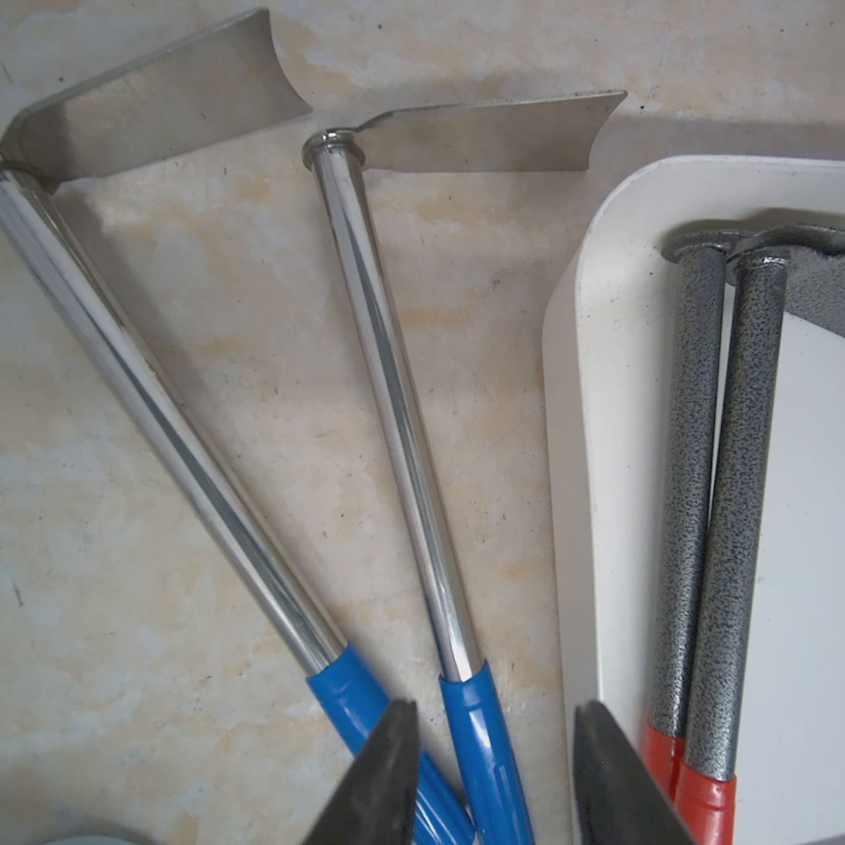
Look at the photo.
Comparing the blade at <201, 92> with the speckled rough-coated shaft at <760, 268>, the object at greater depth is the speckled rough-coated shaft.
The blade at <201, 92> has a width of 1.7in.
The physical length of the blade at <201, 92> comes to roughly 4.3in.
